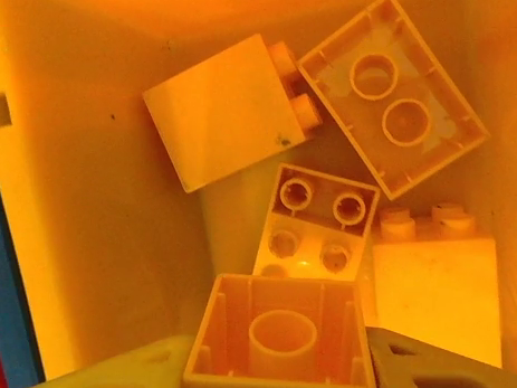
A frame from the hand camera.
If the yellow bin located at (88, 143) were pushed to the left in the image, would it end up nearer the photo's centre?
No
Pushing the yellow bin located at (88, 143) from its left side in the image, would it travel toward the edge or the middle of the photo?
The middle
